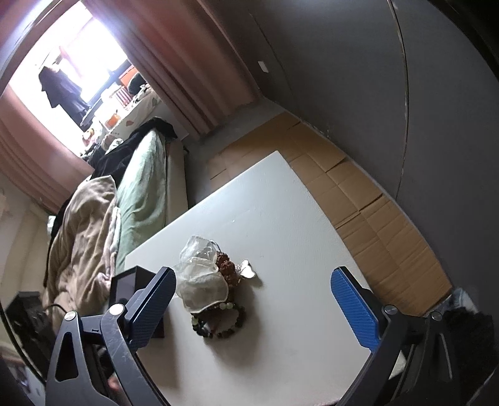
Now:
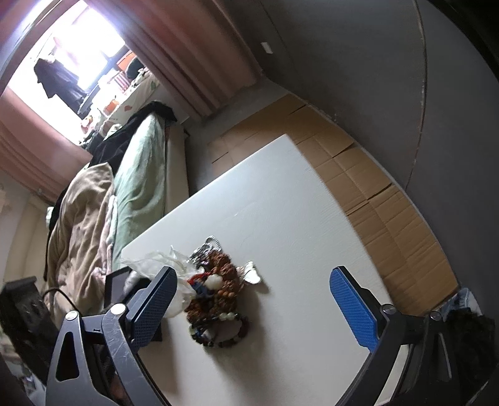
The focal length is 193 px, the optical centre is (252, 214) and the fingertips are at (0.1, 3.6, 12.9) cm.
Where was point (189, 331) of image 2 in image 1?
[191, 322]
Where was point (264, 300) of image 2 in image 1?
[259, 293]
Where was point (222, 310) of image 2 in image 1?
[221, 301]
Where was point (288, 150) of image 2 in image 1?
[279, 164]
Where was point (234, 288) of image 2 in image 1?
[232, 281]
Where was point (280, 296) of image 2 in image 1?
[274, 290]
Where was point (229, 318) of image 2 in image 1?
[228, 307]
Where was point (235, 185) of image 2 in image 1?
[233, 194]
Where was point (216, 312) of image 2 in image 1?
[216, 303]
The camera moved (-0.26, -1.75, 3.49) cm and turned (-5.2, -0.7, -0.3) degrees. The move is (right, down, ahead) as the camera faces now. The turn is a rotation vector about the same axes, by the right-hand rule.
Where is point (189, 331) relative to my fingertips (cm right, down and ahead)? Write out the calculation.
Same point in image 1: (191, 322)
Lens distortion: too large to triangulate
Estimated depth: about 18.6 cm
Right of the camera: about -7.3 cm
Down from the camera: about 13.5 cm
From the fingertips = (right, down, depth) - fingertips = (-7.3, 13.5, 18.6) - (0.1, 3.6, 12.9) = (-7.4, 9.9, 5.7) cm
Is that point where the fingertips would close? no
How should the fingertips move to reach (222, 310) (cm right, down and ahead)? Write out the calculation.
Same point in image 1: (221, 301)
Lens distortion: noticeable, but triangulation still works here
Corrected for the turn = (221, 301) rotated by (5.2, 0.7, 0.3) degrees = (224, 280)
Shift in y = 280 - 310 = -30 px
Pixels from centre = 280 - 214 = 66 px
Depth = (focal length * move down - pixels from centre * move ahead) / shift = (193 * (-1.75) - 66 * 3.49) / (-30) = (-337.75 - 230.34) / (-30) = -568.09 / (-30) = 18.9 cm
Right of the camera: about -3.2 cm
Down from the camera: about 10.4 cm
From the fingertips = (right, down, depth) - fingertips = (-3.2, 10.4, 18.9) - (0.1, 3.6, 12.9) = (-3.3, 6.8, 6.0) cm
Is that point where the fingertips would close? no
